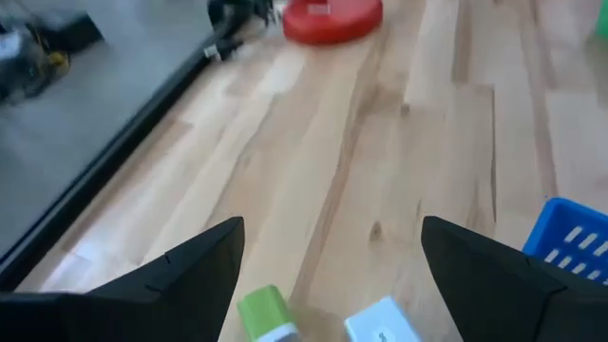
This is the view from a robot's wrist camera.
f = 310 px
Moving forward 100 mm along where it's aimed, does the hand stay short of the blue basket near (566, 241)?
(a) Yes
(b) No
(b) No

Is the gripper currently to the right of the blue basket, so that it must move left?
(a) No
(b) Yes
(a) No

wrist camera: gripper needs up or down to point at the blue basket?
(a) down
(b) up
(a) down

